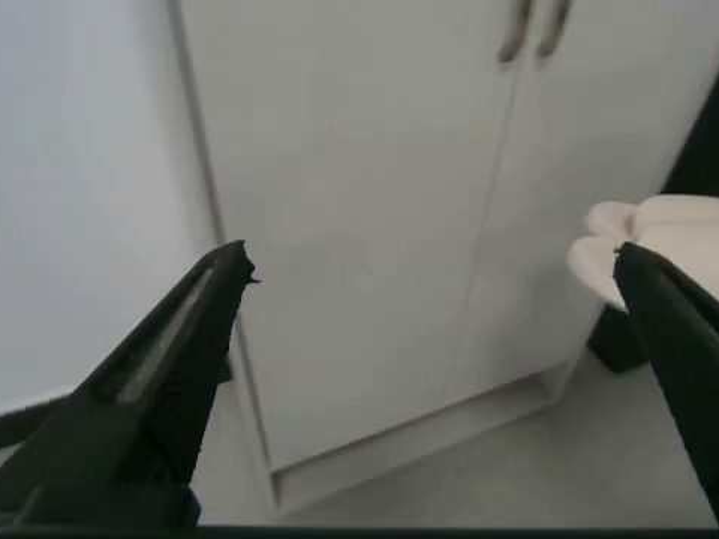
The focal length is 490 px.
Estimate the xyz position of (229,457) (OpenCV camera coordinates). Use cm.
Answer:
(-17.4, 25.3, 66.8)

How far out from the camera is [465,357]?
1.652 ft

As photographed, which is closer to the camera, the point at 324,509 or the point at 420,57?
the point at 420,57

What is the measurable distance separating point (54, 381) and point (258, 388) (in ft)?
1.13

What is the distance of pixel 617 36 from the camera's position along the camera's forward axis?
1.103ft

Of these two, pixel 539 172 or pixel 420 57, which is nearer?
pixel 420 57

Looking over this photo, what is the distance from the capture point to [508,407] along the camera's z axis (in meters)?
0.72

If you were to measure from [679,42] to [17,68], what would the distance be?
52.3 cm

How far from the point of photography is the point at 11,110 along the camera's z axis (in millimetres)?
426

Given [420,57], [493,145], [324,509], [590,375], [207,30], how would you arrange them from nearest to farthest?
[207,30], [420,57], [493,145], [324,509], [590,375]

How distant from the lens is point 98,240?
0.52m

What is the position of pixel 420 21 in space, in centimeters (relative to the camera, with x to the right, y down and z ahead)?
(3.3, -13.6, 26.8)

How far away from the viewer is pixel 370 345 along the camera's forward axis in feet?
1.38

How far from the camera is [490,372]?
55.3 centimetres

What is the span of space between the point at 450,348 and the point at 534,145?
0.696 feet

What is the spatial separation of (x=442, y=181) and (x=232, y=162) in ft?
0.48

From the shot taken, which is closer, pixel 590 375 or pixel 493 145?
pixel 493 145

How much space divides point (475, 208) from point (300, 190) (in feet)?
0.48

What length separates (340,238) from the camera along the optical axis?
33.3 centimetres

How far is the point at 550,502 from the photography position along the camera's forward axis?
0.64 metres

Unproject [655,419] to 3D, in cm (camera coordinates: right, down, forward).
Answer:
(46.4, 23.7, 73.4)

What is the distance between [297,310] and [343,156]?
119 millimetres

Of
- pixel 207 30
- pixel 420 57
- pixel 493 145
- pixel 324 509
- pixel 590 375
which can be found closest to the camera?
pixel 207 30
